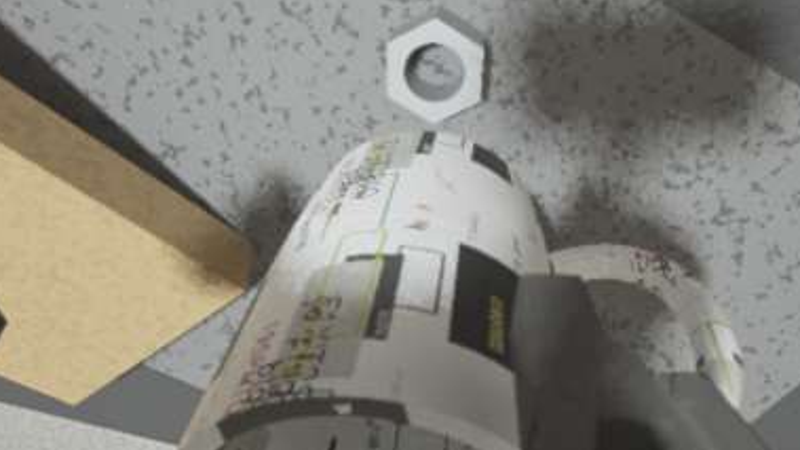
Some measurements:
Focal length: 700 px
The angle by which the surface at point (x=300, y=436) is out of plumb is 1°.
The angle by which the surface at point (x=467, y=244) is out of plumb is 2°.
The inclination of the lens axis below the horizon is 57°.
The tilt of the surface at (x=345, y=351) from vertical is 0°.
